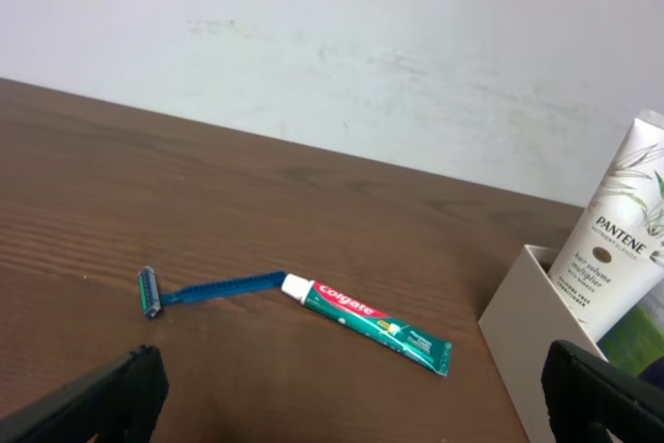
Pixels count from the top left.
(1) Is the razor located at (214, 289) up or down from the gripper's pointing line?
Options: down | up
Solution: down
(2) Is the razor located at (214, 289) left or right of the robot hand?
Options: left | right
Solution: left
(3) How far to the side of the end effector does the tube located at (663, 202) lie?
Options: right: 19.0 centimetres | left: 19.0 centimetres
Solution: right: 19.0 centimetres
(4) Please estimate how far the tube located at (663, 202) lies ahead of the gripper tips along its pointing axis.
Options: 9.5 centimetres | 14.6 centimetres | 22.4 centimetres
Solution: 14.6 centimetres
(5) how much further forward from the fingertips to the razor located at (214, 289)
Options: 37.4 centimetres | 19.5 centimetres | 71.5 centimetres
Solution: 19.5 centimetres
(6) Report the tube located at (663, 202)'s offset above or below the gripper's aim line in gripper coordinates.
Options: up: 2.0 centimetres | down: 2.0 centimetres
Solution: down: 2.0 centimetres
